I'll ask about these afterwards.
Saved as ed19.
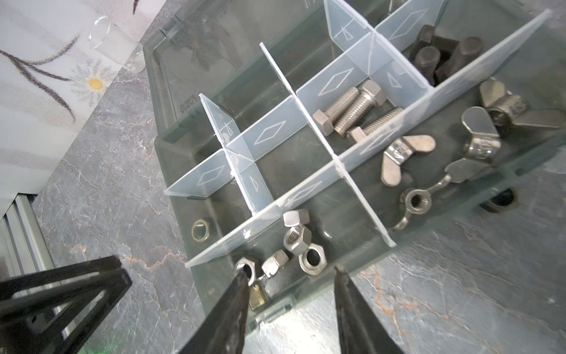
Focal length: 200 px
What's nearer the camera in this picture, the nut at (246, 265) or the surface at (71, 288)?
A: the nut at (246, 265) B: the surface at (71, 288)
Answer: B
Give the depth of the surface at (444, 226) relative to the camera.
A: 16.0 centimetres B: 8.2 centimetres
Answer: A
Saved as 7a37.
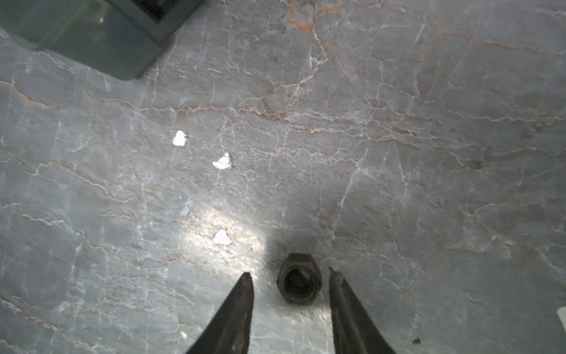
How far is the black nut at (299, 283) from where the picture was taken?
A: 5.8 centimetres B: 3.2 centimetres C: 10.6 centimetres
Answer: C
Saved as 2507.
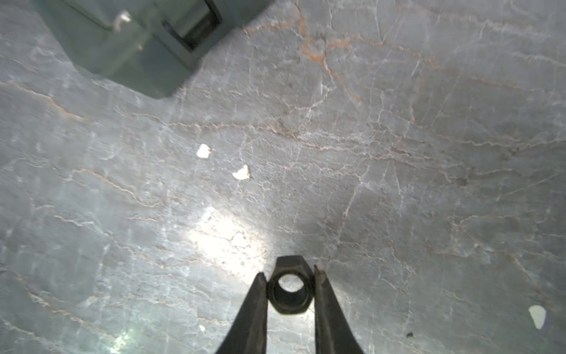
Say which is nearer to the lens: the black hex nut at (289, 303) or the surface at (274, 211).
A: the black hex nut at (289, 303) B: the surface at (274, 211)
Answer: A
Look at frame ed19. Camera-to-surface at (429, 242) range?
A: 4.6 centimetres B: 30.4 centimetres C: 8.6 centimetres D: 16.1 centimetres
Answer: D
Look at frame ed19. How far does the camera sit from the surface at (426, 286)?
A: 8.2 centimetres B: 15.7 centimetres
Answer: B
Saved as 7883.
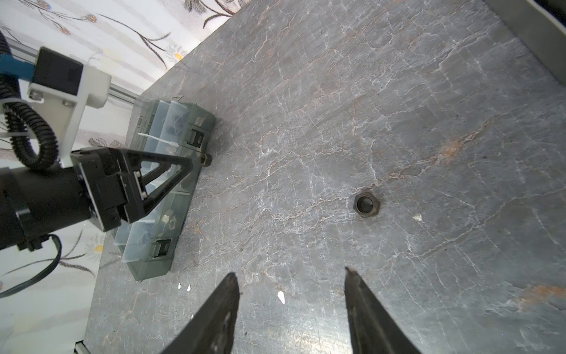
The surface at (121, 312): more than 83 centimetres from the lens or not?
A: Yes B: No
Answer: B
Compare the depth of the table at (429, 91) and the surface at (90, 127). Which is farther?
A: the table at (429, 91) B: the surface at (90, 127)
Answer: B
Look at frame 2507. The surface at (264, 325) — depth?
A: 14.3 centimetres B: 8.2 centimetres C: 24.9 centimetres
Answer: B
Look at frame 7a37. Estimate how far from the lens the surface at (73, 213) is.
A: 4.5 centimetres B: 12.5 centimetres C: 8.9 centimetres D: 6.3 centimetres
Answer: B
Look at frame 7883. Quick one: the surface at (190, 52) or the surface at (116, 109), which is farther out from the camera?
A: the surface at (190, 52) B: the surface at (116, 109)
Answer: B
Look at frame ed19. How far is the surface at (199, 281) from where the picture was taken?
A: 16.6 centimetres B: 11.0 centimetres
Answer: A
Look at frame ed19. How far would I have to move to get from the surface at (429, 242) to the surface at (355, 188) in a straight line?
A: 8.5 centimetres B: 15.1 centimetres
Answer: A
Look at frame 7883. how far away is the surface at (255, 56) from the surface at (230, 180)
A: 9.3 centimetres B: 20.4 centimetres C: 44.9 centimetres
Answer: B
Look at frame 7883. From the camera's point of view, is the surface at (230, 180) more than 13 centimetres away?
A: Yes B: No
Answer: A
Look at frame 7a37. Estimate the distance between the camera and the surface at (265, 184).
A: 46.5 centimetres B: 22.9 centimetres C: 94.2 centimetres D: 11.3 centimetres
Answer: D
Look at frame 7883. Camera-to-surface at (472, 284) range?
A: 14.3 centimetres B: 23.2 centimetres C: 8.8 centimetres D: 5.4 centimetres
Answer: A
